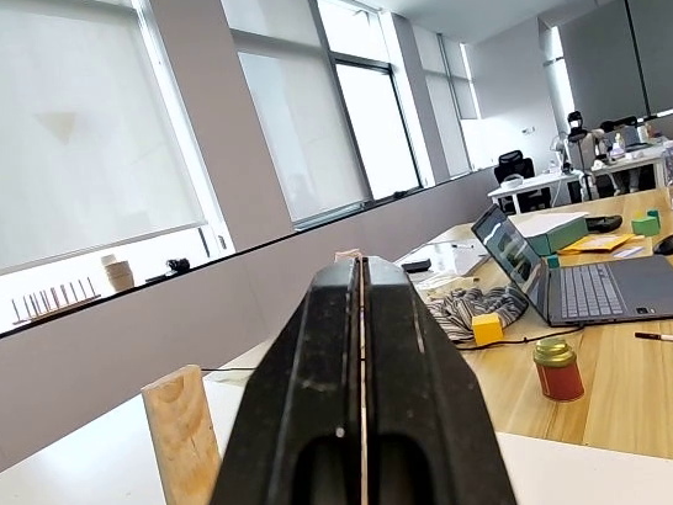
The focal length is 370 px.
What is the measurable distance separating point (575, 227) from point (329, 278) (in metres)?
1.310

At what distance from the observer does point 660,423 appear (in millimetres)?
398

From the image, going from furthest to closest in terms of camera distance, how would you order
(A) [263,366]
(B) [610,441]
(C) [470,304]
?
1. (C) [470,304]
2. (B) [610,441]
3. (A) [263,366]

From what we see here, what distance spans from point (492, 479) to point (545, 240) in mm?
1187

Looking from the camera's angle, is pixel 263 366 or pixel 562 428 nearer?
pixel 263 366

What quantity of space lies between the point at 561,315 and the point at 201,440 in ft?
2.154

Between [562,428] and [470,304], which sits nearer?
[562,428]

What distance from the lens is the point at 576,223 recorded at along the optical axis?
1154 millimetres

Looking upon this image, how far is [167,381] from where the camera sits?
27.5cm

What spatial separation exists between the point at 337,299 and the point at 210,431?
26.5 centimetres

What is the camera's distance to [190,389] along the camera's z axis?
0.924 feet

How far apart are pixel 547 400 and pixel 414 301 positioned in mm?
540

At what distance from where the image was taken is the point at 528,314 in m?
0.748

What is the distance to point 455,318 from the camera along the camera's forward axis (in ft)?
2.537

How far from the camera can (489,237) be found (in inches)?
32.47

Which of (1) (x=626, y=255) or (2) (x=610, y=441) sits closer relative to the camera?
(2) (x=610, y=441)

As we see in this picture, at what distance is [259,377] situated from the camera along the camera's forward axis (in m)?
0.064

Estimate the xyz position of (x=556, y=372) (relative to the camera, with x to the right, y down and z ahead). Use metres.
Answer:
(0.292, 0.160, 0.484)

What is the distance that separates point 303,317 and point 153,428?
25.4cm

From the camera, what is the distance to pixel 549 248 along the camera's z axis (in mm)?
1073

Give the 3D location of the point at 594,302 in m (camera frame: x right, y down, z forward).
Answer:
(0.496, 0.096, 0.697)

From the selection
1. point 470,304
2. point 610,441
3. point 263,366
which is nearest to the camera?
point 263,366

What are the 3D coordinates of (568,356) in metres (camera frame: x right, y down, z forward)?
(0.312, 0.140, 0.488)
